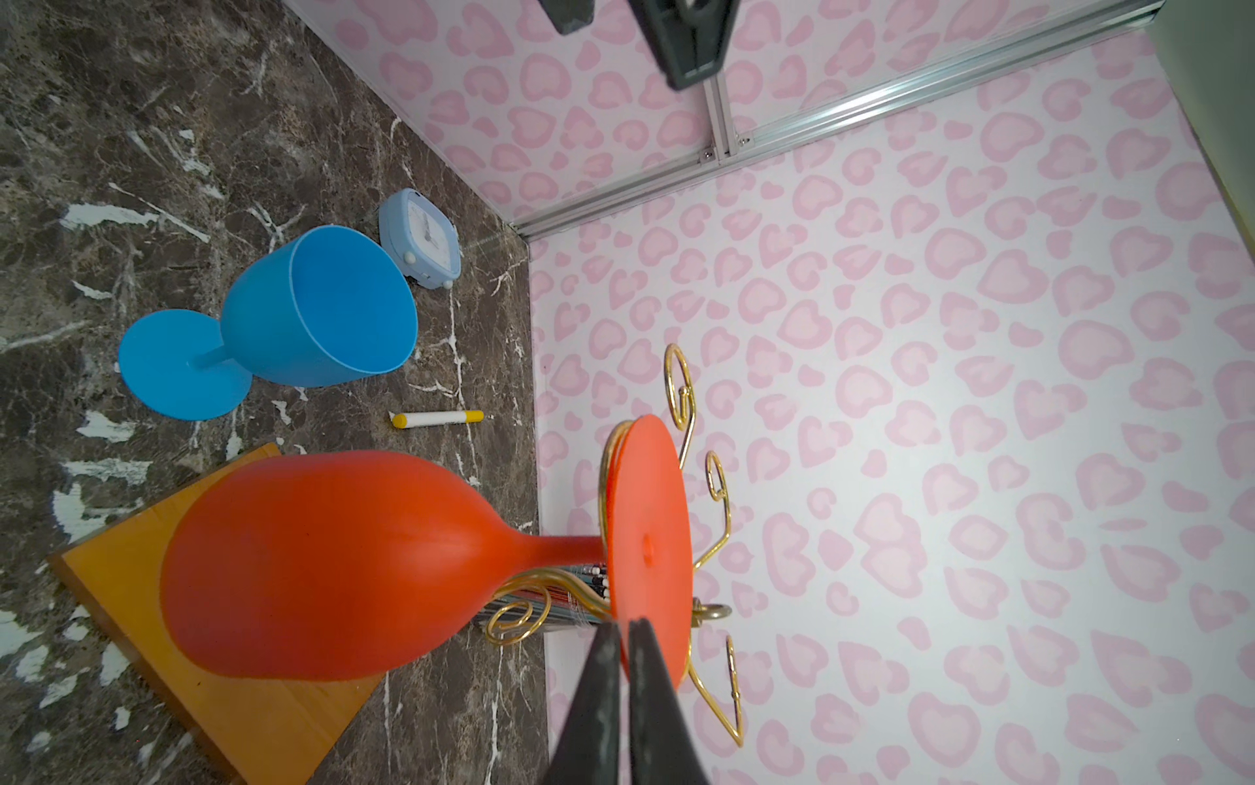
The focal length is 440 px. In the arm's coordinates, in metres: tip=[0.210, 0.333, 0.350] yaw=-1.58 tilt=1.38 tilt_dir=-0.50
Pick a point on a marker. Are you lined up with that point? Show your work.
Marker: at (416, 418)
Where the gripper would land, going straight down: (288, 661)
Offset right in the image: about 0.206 m
Offset up in the image: about 0.234 m
Image right, in the arm's axes = (cos(yaw), sin(yaw)) = (cos(-1.58), sin(-1.58)) = (-0.009, -1.000)
Image up, in the arm's axes = (-sin(yaw), cos(yaw)) = (1.000, -0.009)
Move = offset right * image right + offset up * image up = 0.206 * (-0.009, -1.000) + 0.234 * (1.000, -0.009) = (0.232, -0.208) m
Target = tip + move = (0.210, 0.333) + (0.232, -0.208) = (0.442, 0.125) m
Length of the move = sqrt(0.232^2 + (-0.208)^2) = 0.312 m
Lined up (within 0.02 m)? 0.312 >= 0.02, so no
